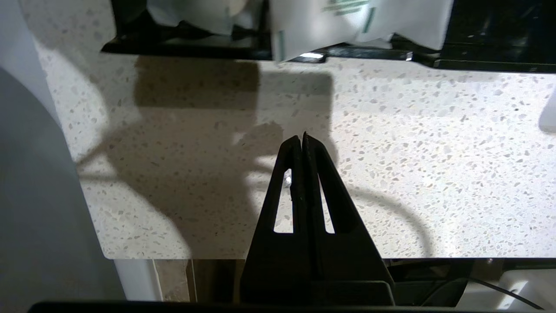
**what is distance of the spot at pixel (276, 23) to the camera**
About 9.8 cm.

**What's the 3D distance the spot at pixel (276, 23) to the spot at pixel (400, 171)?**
About 15.5 cm.

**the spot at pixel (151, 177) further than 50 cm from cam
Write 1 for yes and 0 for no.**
0

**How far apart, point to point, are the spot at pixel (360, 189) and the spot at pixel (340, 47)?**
About 12.7 cm.

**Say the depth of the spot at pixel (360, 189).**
About 21.6 cm.

